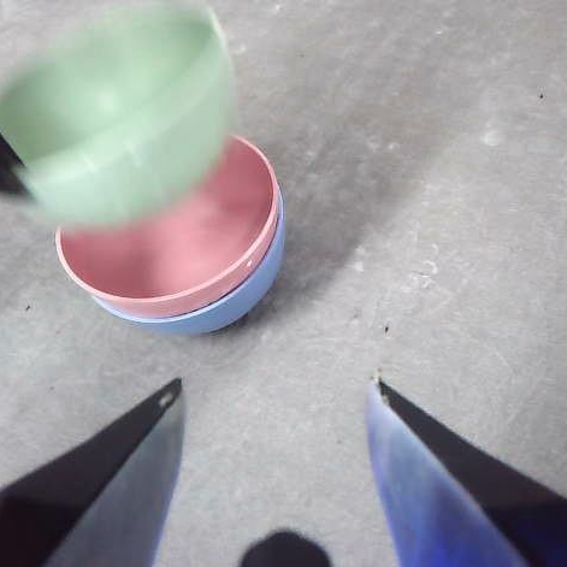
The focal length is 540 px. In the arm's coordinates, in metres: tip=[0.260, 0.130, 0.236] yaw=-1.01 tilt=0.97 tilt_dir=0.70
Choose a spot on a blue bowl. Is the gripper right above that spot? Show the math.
Blue bowl: at (238, 301)
Going straight down, the gripper lands at: (348, 542)
Gap right in the picture ≈ -0.054 m
Gap up in the picture ≈ 0.127 m
Picture right, in the arm's axes = (cos(yaw), sin(yaw)) = (cos(-1.01), sin(-1.01)) = (0.532, -0.847)
Picture up, in the arm's axes = (-sin(yaw), cos(yaw)) = (0.847, 0.532)
Move = gap right * picture right + gap up * picture up = -0.054 * (0.532, -0.847) + 0.127 * (0.847, 0.532) = (0.079, 0.113) m
New position = tip + move = (0.260, 0.130) + (0.079, 0.113) = (0.339, 0.243) m
Length of the move = sqrt(0.079^2 + 0.113^2) = 0.138 m
Lined up (within 0.02 m)? 0.138 >= 0.02, so no
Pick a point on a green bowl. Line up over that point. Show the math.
Green bowl: at (116, 120)
Going straight down, the gripper lands at: (348, 542)
Gap right in the picture ≈ -0.114 m
Gap up in the picture ≈ 0.212 m
Picture right, in the arm's axes = (cos(yaw), sin(yaw)) = (cos(-1.01), sin(-1.01)) = (0.532, -0.847)
Picture up, in the arm's axes = (-sin(yaw), cos(yaw)) = (0.847, 0.532)
Move = gap right * picture right + gap up * picture up = -0.114 * (0.532, -0.847) + 0.212 * (0.847, 0.532) = (0.119, 0.209) m
New position = tip + move = (0.260, 0.130) + (0.119, 0.209) = (0.379, 0.339) m
Length of the move = sqrt(0.119^2 + 0.209^2) = 0.241 m
Lined up before moving (within 0.02 m)? 0.241 >= 0.02, so no
